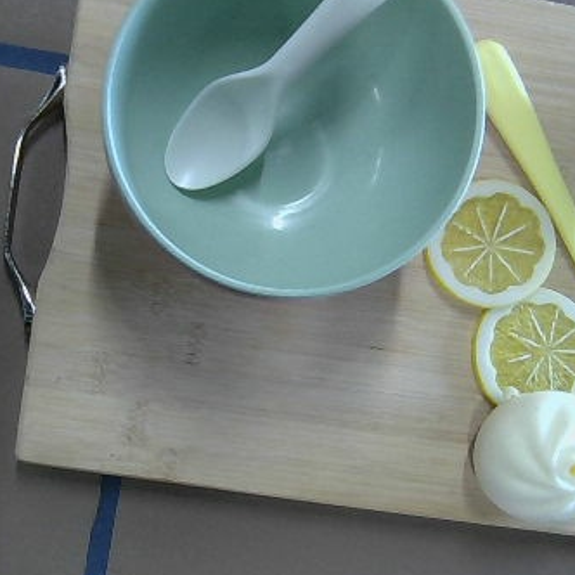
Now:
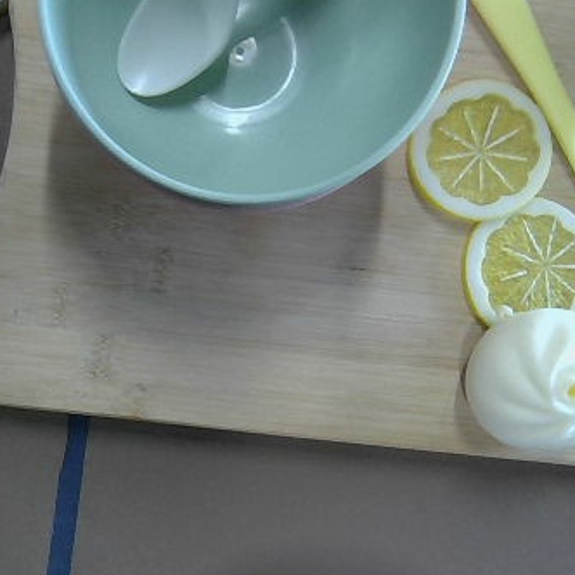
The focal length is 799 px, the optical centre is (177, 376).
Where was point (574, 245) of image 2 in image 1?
[574, 332]
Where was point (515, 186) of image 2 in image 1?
[522, 277]
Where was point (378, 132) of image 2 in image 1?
[402, 235]
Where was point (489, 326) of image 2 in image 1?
[496, 404]
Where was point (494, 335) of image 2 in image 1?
[501, 413]
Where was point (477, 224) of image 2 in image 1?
[486, 310]
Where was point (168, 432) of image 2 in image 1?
[195, 493]
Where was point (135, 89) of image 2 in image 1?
[180, 182]
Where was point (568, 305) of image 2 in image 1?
[569, 388]
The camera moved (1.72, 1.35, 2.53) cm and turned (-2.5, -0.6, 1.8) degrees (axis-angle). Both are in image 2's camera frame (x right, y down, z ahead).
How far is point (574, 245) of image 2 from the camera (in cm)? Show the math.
Match in image 1: (574, 332)
Lens distortion: small
With the camera's turn undone = (574, 332) rotated by (2.5, 0.6, -1.8) degrees = (584, 284)
Shift in y = 284 - 245 = 39 px
Pixels from centre = 284 - 376 = -92 px
Depth = (focal length × move down - pixels from centre × move ahead) / shift = (799 × 1.35 - (-92) × 2.53) / 39 = (1078.65 - (-232.76)) / 39 = 1311.41 / 39 = 33.6 cm
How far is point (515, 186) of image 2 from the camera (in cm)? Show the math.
Match in image 1: (522, 277)
Lens distortion: small
With the camera's turn undone = (522, 277) rotated by (2.5, 0.6, -1.8) degrees = (530, 230)
Shift in y = 230 - 186 = 44 px
Pixels from centre = 230 - 376 = -146 px
Depth = (focal length × move down - pixels from centre × move ahead) / shift = (799 × 1.35 - (-146) × 2.53) / 44 = (1078.65 - (-369.38)) / 44 = 1448.03 / 44 = 32.9 cm
